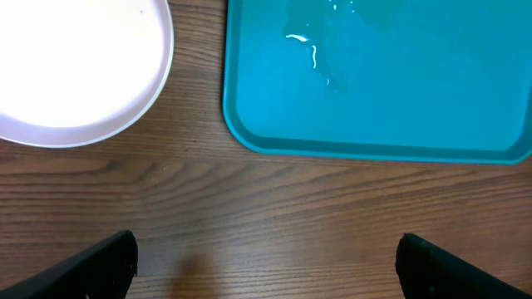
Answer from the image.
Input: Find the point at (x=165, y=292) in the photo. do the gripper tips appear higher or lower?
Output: higher
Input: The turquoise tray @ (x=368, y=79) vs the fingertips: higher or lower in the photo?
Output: higher
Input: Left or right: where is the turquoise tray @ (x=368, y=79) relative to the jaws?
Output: right
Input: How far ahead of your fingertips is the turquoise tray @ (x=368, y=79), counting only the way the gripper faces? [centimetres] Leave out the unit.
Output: 23.2
